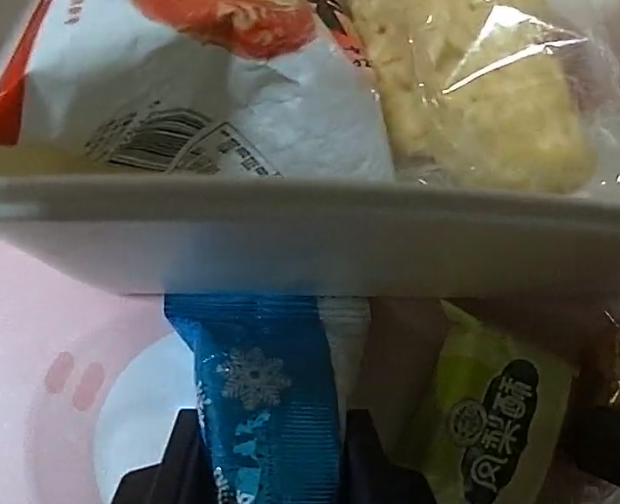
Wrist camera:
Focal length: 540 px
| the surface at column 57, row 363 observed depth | 0.121 m |
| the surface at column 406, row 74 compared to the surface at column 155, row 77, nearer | the surface at column 155, row 77 |
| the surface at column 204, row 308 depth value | 0.118 m |
